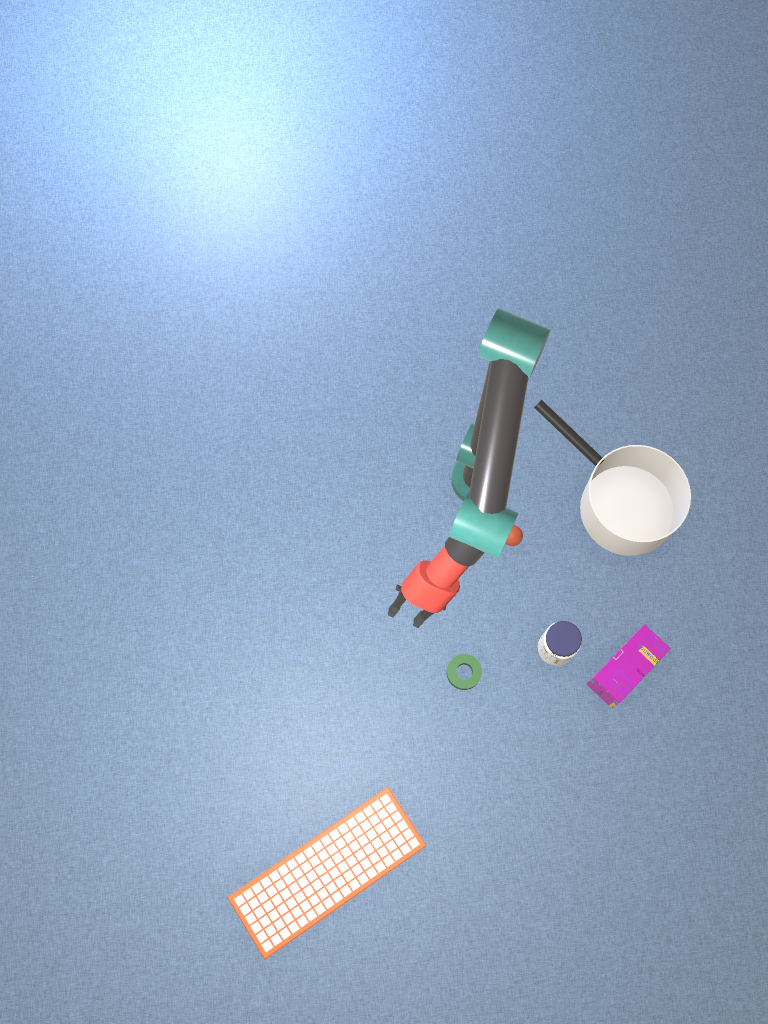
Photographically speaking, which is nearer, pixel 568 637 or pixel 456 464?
pixel 568 637

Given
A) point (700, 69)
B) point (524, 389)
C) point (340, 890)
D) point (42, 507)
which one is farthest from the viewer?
point (700, 69)

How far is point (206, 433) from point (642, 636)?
3.192 ft

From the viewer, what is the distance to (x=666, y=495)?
239.1 centimetres

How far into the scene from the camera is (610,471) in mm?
2405

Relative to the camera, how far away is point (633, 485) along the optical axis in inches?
94.36

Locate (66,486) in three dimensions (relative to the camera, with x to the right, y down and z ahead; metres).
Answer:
(-0.651, -0.052, 2.388)

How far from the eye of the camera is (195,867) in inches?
85.62

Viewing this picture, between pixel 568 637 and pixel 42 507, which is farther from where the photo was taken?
pixel 42 507

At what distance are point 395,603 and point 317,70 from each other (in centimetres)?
138.4

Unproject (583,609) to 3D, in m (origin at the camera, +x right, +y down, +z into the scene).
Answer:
(0.398, 0.195, 2.325)

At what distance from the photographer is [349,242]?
2.557 meters

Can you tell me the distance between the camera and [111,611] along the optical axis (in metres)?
2.313

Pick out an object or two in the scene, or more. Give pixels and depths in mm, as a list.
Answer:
- keyboard (326, 872): 2161 mm

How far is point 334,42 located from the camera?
270.7 cm

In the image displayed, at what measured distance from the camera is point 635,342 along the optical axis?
2.494 metres

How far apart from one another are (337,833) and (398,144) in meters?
1.506

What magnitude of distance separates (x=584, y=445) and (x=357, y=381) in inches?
19.78
